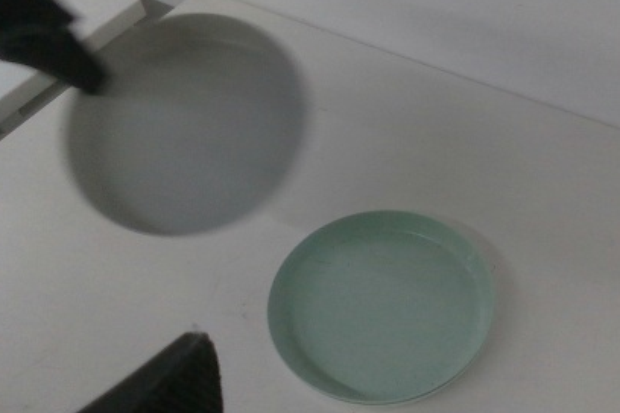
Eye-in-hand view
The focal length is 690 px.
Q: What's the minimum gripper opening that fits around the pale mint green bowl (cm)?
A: It measures about 18.5 cm.
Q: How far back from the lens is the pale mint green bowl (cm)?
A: Depth: 57.7 cm.
